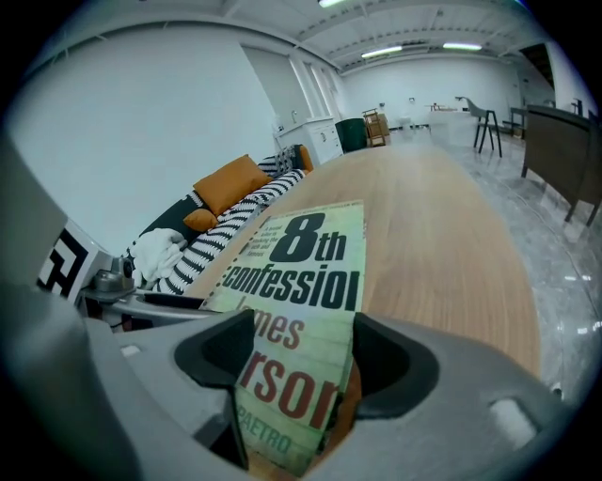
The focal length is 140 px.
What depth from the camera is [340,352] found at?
0.219 feet

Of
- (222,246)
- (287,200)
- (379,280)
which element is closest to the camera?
(379,280)

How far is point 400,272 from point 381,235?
0.191ft

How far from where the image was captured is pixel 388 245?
5.79 inches

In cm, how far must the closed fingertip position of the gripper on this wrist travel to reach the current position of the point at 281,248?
5.9

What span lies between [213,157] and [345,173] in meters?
1.256

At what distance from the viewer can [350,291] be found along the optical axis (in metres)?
0.092

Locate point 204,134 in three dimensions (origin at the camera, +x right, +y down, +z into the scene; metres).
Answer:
(-0.861, -0.945, 0.927)

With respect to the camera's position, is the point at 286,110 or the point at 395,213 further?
the point at 286,110

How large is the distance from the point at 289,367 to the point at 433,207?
24.8 centimetres

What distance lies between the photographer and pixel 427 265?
0.110 meters

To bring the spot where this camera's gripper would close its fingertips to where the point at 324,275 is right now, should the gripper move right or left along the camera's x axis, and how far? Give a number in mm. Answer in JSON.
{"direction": "right", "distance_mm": 23}

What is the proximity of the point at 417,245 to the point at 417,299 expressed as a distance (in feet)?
0.208

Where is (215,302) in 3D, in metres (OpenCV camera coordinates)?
(-0.098, 0.068, 0.140)

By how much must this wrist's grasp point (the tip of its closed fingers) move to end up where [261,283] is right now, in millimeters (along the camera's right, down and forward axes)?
(-30, -17, 13)

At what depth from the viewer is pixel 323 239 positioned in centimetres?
12.8

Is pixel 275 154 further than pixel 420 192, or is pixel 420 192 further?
pixel 275 154

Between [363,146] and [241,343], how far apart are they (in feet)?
11.701

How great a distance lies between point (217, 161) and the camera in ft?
3.526

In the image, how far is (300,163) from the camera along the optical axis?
1047mm

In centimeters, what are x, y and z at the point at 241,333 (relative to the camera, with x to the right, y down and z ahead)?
(-3.4, 5.1, 6.8)

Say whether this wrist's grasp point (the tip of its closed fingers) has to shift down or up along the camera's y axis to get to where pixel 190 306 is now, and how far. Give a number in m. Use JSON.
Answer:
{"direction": "down", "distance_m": 0.021}

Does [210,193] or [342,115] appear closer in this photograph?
[210,193]

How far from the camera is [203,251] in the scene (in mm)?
581

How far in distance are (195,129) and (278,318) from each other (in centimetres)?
156.0

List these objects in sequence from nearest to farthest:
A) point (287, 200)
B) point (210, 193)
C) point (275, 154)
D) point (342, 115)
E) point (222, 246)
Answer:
point (287, 200), point (222, 246), point (210, 193), point (275, 154), point (342, 115)

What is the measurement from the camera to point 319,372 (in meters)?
0.063
